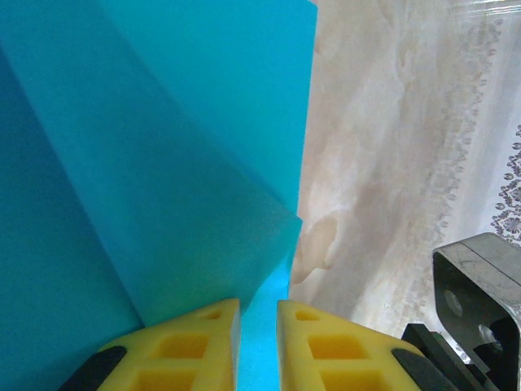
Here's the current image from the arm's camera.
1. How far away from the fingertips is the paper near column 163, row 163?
About 5 cm.
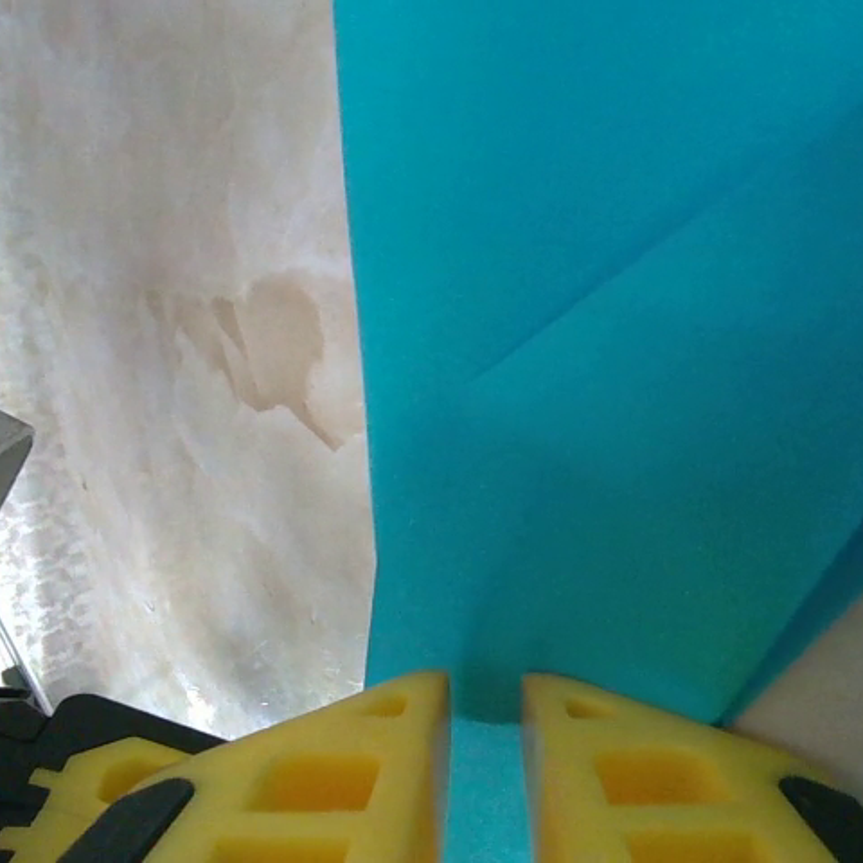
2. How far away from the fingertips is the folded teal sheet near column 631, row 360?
About 5 cm.
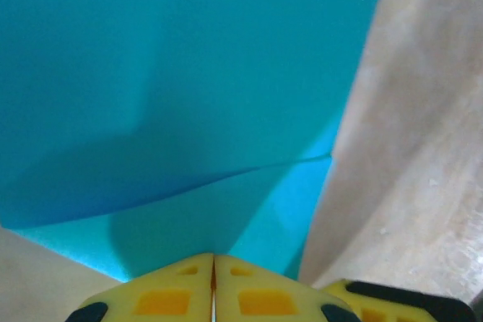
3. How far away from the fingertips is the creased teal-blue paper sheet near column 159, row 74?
About 6 cm.
